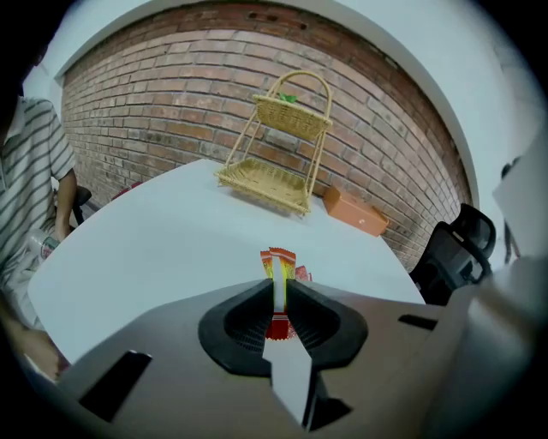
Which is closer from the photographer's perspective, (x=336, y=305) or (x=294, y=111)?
(x=336, y=305)

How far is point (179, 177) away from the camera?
28.7cm

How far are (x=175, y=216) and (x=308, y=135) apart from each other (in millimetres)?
303

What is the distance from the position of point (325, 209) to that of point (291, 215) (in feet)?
0.642

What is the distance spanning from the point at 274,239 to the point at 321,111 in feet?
1.544

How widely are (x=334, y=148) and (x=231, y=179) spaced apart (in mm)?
414

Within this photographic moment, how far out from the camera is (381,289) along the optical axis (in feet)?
0.701

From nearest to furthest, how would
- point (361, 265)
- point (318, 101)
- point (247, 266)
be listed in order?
1. point (247, 266)
2. point (361, 265)
3. point (318, 101)

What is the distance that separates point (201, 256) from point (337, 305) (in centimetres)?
16.4

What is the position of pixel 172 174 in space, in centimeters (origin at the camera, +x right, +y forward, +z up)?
(-28.4, 28.5, 12.0)

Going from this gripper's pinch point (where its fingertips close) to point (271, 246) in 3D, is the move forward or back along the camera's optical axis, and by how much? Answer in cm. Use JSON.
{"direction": "forward", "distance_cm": 10.8}

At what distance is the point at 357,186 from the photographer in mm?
516

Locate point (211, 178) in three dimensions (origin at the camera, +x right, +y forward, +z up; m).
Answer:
(-0.189, 0.343, 0.116)

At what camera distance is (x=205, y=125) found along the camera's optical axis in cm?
39.3

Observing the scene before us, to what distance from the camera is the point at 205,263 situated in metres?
0.148

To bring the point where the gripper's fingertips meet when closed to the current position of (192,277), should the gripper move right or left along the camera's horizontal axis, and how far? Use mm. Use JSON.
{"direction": "left", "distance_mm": 107}

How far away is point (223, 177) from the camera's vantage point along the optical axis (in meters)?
0.243

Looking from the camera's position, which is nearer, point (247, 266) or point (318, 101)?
point (247, 266)

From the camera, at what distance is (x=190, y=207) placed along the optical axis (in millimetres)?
220

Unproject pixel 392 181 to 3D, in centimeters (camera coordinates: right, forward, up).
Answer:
(56.0, 48.9, 18.1)

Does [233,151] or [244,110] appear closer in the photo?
[233,151]

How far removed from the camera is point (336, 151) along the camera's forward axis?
1.455 feet

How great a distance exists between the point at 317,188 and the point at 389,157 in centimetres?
36.8

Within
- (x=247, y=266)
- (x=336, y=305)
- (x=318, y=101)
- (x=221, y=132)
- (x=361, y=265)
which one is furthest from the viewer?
(x=221, y=132)

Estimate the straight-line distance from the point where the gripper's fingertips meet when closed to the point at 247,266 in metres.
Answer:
0.078

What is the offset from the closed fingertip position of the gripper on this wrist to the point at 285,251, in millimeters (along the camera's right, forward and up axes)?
(1, 23, 19)

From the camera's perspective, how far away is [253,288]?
0.092m
